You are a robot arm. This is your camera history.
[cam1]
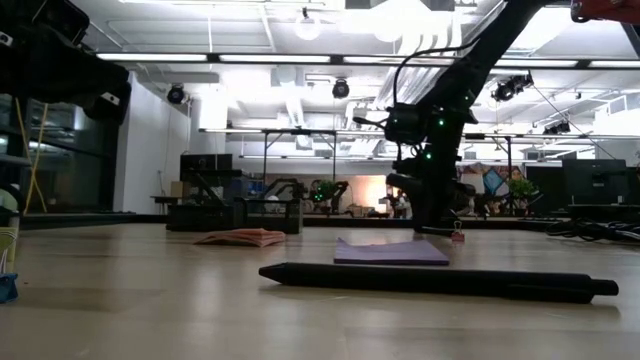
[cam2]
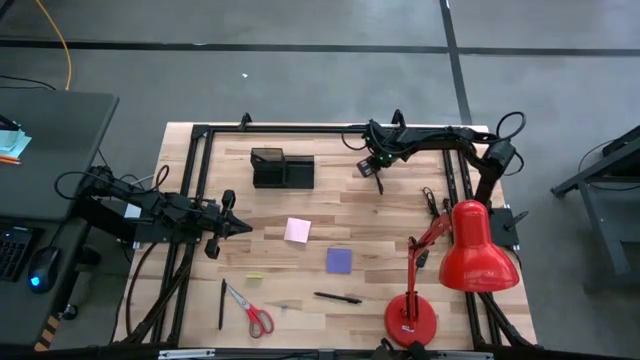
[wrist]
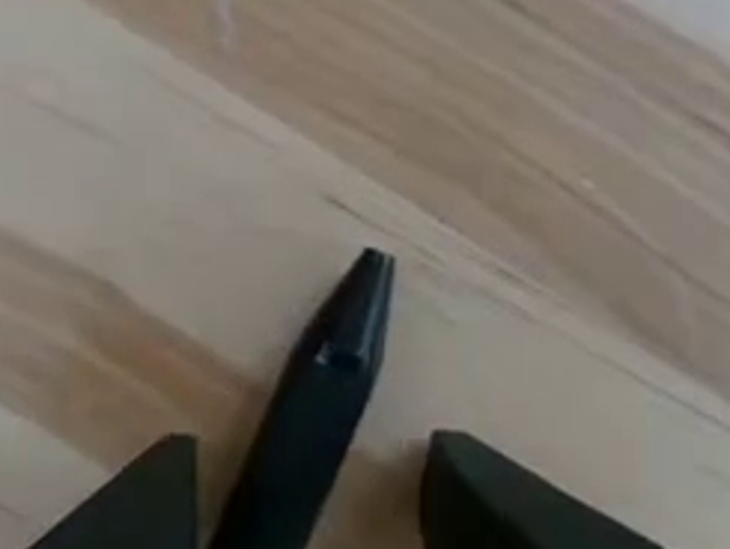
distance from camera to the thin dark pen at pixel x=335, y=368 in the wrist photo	3.7 inches
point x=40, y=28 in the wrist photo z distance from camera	3.5 inches
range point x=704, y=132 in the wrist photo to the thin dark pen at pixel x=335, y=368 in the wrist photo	1.6 inches
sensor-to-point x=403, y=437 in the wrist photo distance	3.8 inches
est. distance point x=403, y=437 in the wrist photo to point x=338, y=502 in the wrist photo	0.4 inches
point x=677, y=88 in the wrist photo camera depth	3.8 inches
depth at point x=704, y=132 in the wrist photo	3.8 inches
